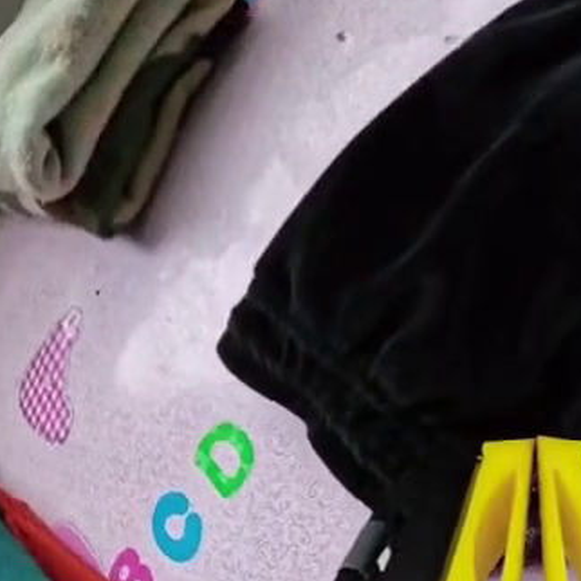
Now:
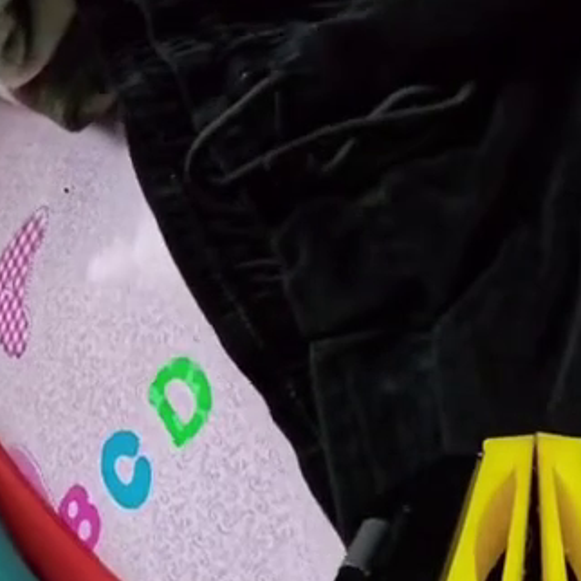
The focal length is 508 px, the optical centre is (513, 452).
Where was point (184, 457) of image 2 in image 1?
[232, 506]
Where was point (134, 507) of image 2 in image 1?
[186, 560]
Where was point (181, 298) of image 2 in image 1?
[219, 372]
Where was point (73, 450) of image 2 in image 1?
[122, 517]
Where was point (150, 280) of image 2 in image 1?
[189, 359]
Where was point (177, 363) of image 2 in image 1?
[221, 427]
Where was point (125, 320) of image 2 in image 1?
[167, 397]
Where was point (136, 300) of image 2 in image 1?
[176, 378]
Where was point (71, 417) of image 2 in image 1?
[118, 489]
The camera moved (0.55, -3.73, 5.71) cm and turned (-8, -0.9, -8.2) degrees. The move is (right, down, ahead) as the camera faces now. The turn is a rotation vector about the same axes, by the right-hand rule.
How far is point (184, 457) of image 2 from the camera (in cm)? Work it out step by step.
Match in image 1: (232, 506)
Lens distortion: too large to triangulate
Estimated depth ≈ 26.1 cm
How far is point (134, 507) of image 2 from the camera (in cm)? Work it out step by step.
Match in image 1: (186, 560)
Lens distortion: too large to triangulate
Estimated depth ≈ 27.3 cm
